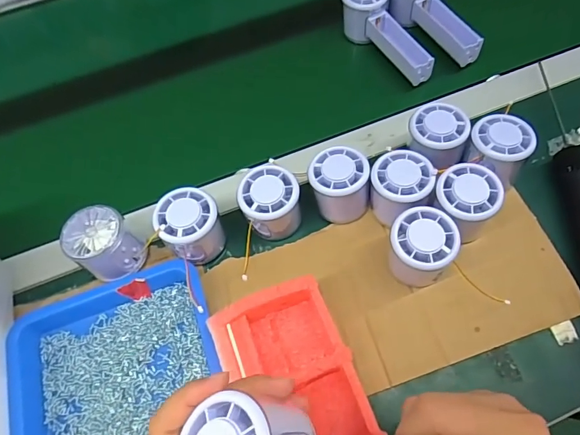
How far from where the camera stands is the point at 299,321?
1.233ft

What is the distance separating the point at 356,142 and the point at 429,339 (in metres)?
0.224

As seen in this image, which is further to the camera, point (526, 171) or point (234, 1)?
point (234, 1)

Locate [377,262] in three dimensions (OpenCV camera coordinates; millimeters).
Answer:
(85, 43, 398)

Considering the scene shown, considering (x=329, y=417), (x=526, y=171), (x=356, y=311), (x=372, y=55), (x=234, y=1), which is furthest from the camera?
(x=234, y=1)

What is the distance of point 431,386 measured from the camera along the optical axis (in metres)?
0.359

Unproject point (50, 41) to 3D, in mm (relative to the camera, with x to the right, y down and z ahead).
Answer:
(-408, -302, 756)

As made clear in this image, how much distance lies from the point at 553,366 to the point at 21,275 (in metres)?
0.517

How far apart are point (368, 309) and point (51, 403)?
291 mm

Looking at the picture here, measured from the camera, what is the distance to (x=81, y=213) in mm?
405

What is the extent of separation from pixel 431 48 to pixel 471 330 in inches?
13.64

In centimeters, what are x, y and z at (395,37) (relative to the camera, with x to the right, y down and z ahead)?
(12.6, -21.3, 48.9)

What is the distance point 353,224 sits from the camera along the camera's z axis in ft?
1.374

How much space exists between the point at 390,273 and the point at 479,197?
0.106m

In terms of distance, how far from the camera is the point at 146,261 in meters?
0.442

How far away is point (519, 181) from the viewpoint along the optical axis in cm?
43.3

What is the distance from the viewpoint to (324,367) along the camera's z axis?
0.330 metres

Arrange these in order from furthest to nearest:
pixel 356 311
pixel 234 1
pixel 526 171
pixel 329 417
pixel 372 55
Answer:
pixel 234 1, pixel 372 55, pixel 526 171, pixel 356 311, pixel 329 417

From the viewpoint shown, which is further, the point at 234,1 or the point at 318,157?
the point at 234,1

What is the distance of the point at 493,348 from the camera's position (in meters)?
0.354

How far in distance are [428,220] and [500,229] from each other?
0.104 meters

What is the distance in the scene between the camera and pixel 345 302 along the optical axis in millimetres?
390

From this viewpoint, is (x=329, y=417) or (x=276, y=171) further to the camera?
(x=276, y=171)
